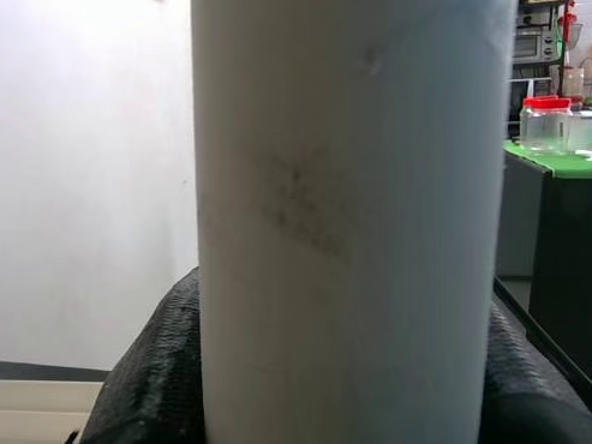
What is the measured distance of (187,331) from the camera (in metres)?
0.069

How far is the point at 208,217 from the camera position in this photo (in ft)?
0.190

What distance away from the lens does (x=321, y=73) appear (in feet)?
0.172

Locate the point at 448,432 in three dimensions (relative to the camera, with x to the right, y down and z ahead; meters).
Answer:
(0.018, 0.024, 0.057)

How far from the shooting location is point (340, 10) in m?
0.051

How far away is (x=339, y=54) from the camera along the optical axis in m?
0.052

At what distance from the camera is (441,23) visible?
0.174 feet

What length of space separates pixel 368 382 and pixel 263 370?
0.038ft

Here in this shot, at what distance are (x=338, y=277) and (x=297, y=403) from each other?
0.015 metres

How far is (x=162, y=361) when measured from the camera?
0.063 meters

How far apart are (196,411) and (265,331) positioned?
16mm

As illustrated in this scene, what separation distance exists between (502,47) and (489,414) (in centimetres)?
4.5

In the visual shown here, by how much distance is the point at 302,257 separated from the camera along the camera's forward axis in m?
0.054

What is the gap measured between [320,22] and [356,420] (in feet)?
0.142

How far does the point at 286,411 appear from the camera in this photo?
54mm

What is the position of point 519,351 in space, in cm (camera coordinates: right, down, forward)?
(3.0, 1.7, 6.7)

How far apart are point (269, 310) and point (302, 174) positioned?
1.5 centimetres

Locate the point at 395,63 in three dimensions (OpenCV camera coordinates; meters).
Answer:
(0.011, -0.017, 0.052)
